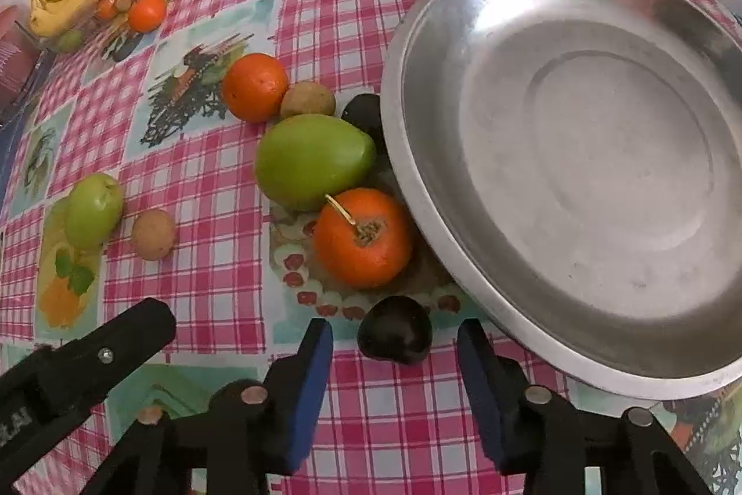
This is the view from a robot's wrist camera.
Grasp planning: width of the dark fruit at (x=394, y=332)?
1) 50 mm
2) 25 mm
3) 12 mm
2

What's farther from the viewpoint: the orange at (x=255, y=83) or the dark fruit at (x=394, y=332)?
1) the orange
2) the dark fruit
1

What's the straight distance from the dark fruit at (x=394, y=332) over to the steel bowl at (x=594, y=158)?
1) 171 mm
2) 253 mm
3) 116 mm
3

